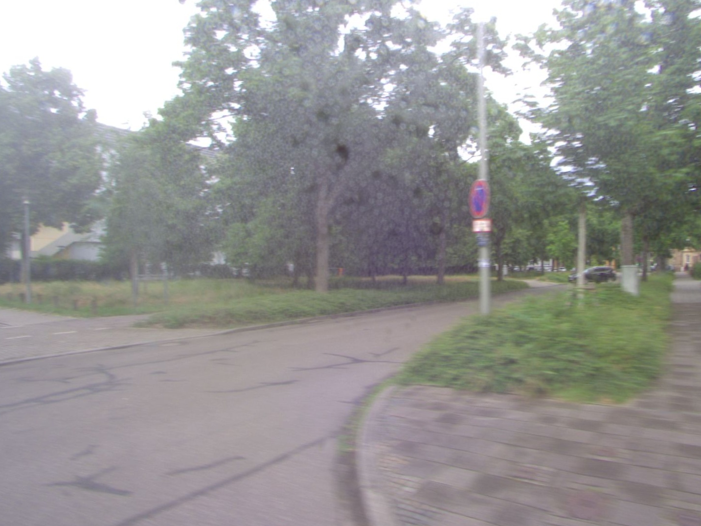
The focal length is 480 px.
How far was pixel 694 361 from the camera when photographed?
6.81 m

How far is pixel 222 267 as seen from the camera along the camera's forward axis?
1979 inches

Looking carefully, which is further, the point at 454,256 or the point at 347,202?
the point at 454,256

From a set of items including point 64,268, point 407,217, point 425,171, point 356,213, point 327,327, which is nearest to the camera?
point 327,327

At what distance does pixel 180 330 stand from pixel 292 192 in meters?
12.4

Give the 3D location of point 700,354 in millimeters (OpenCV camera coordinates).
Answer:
(5710, 1425, 7316)

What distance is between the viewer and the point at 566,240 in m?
53.5

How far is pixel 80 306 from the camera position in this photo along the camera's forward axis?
58.5 ft

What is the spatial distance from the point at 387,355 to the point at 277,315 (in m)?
7.06

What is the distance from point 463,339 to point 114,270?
41334 mm

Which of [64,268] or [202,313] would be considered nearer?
[202,313]

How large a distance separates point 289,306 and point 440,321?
16.4 ft

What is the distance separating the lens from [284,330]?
43.9ft

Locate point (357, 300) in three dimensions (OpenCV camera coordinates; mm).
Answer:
(300, 1420, 18807)

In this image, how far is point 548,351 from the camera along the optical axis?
5664 mm

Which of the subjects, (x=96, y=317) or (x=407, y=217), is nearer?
(x=96, y=317)

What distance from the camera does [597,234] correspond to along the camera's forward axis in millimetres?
68138

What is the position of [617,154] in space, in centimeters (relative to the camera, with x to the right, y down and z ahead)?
(575, -224, 988)

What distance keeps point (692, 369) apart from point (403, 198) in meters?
19.0

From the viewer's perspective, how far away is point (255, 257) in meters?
26.0

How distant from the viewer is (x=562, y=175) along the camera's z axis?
33.5 feet

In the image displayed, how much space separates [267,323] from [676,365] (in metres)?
10.8

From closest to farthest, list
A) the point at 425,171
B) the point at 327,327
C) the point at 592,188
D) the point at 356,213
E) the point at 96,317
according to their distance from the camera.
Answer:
the point at 592,188 → the point at 327,327 → the point at 96,317 → the point at 425,171 → the point at 356,213
